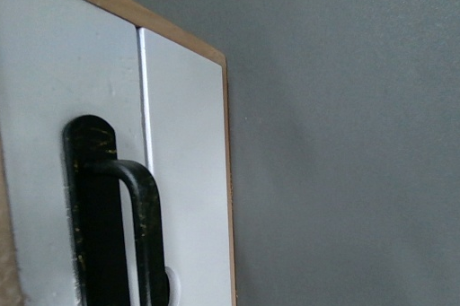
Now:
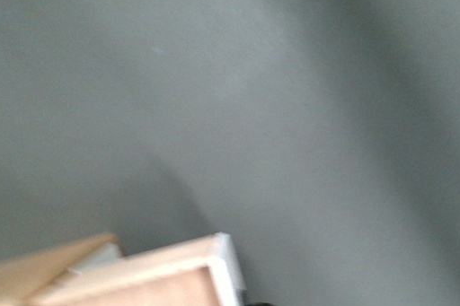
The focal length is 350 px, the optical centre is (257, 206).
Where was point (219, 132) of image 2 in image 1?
out of view
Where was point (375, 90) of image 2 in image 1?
out of view
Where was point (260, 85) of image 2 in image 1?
out of view
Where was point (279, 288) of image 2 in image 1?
out of view
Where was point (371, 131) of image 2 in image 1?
out of view
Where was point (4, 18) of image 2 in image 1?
out of view
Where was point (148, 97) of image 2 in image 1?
out of view
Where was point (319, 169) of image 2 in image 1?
out of view
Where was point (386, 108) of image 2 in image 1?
out of view
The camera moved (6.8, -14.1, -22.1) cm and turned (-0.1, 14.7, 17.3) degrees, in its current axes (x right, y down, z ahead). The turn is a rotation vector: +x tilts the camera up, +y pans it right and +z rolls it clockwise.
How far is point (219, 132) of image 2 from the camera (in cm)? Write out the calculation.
In image 1: out of view, so can't triangulate
Depth ≈ 46.2 cm
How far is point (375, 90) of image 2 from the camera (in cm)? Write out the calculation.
In image 1: out of view, so can't triangulate
Depth ≈ 44.2 cm
